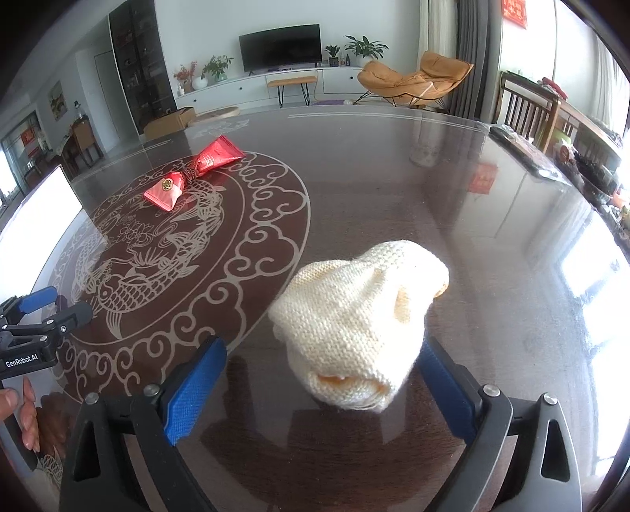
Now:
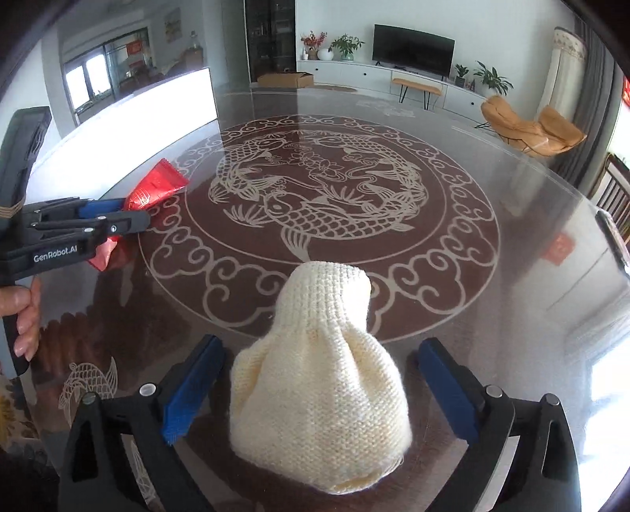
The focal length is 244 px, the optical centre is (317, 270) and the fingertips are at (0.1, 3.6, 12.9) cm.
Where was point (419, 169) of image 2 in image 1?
[224, 189]
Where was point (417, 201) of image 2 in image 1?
[210, 231]
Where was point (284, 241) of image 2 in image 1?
[107, 324]
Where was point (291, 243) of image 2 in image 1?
[111, 324]
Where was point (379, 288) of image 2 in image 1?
[163, 344]
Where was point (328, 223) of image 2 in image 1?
[133, 295]
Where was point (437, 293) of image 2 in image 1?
[213, 331]
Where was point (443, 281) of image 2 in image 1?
[222, 315]
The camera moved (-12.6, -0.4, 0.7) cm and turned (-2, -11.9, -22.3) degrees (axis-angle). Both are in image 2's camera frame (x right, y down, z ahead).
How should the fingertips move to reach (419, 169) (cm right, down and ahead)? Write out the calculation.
In image 1: (224, 189)
Lens distortion: too large to triangulate
Depth by eye ≈ 24.5 cm
Right of the camera ≈ 11.8 cm
Down from the camera ≈ -11.6 cm
Offset = (right, down, depth) - fingertips = (11.8, -11.6, 24.5) - (0.1, 3.6, 12.9) = (11.7, -15.2, 11.6) cm
Is that point where the fingertips would close? no
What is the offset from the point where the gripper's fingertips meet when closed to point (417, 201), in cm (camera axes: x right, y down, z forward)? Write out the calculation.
In image 1: (210, 231)
Lens distortion: too large to triangulate
Depth by eye ≈ 20.7 cm
Right of the camera ≈ 9.4 cm
Down from the camera ≈ -6.4 cm
Offset = (right, down, depth) - fingertips = (9.4, -6.4, 20.7) - (0.1, 3.6, 12.9) = (9.3, -10.0, 7.8) cm
Is that point where the fingertips would close? no
